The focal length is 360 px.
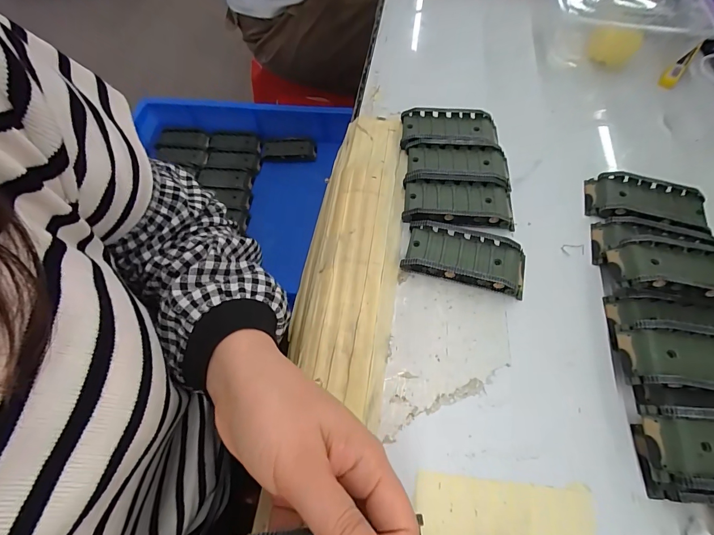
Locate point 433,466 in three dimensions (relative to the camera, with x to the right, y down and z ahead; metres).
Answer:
(0.049, 0.128, 0.235)

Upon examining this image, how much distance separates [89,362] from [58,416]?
0.92 inches

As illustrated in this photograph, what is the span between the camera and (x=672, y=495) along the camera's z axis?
0.222 m

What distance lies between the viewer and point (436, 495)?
226mm

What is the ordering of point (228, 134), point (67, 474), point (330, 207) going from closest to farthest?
1. point (67, 474)
2. point (330, 207)
3. point (228, 134)

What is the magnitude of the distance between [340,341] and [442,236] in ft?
0.400

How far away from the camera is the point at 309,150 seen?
67.5 centimetres

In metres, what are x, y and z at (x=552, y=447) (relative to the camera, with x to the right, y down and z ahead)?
(0.129, 0.119, 0.240)

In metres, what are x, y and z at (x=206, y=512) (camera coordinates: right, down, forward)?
(-0.129, 0.210, 0.312)

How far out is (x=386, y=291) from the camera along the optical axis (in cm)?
28.9

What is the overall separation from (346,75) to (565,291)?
0.711 meters

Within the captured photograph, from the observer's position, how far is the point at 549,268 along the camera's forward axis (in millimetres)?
306

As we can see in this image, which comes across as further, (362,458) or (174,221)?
(174,221)

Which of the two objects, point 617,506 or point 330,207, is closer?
point 617,506

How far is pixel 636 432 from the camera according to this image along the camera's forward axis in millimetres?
244

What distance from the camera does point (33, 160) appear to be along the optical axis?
161 mm

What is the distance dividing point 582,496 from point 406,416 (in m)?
0.116

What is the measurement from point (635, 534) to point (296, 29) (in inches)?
33.94

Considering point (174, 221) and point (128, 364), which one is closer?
point (128, 364)

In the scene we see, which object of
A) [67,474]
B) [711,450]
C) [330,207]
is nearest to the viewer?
[67,474]

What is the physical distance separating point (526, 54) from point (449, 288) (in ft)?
1.220

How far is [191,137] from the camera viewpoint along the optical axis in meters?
0.697

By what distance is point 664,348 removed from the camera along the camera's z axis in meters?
0.248
